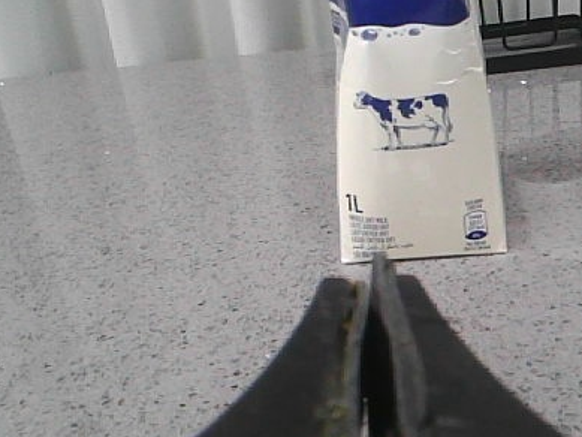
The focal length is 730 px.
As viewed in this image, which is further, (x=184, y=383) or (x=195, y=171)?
(x=195, y=171)

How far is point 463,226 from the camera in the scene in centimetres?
31.5

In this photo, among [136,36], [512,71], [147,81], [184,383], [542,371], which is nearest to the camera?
[542,371]

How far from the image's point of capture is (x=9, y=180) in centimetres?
51.3

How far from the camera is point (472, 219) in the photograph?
31.3cm

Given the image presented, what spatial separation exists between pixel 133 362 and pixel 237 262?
77mm

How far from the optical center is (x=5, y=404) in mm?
285

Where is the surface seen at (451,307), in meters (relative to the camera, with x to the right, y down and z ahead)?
(0.064, 0.036, 0.292)

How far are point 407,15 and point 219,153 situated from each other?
25.7cm

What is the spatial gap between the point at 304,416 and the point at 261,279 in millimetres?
261

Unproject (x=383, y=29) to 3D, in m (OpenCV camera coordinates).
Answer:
(0.034, -0.071, 0.269)

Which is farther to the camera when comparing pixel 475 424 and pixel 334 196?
pixel 334 196

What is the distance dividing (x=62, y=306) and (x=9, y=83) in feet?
1.728

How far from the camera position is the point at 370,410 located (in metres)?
0.112

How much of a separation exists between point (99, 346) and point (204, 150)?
0.735ft

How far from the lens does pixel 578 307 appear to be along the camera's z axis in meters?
0.277

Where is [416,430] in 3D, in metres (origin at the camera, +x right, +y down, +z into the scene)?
(0.013, 0.021, 0.075)

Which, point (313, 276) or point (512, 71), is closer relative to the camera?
point (313, 276)

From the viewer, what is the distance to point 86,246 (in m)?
0.398

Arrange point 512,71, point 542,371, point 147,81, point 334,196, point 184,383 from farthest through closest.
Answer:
point 147,81, point 512,71, point 334,196, point 184,383, point 542,371

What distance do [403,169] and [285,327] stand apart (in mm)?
79

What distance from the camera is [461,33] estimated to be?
0.269 meters

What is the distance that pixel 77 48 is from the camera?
80.7 centimetres
